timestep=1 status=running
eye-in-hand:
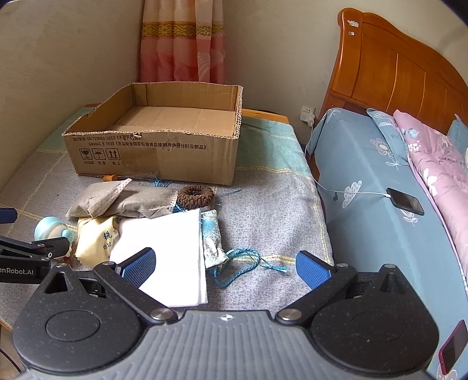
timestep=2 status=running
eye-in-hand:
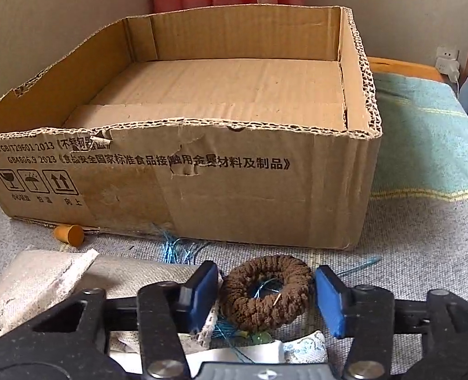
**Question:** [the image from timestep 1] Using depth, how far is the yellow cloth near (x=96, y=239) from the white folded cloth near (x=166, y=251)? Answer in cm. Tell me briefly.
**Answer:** Around 7.6 cm.

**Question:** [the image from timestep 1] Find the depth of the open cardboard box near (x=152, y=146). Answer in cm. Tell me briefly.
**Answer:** 25.1 cm from the camera.

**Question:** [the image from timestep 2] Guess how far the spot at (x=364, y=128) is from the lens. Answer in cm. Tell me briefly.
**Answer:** 13.5 cm.

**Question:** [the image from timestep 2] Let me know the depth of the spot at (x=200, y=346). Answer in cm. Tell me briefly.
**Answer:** Looks like 13.4 cm.

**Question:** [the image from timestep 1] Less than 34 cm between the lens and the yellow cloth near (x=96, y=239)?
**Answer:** Yep.

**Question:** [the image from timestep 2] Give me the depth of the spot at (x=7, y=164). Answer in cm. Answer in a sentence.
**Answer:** The depth is 17.5 cm.

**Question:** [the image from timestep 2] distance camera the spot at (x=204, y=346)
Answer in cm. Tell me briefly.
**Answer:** Close to 13.4 cm.

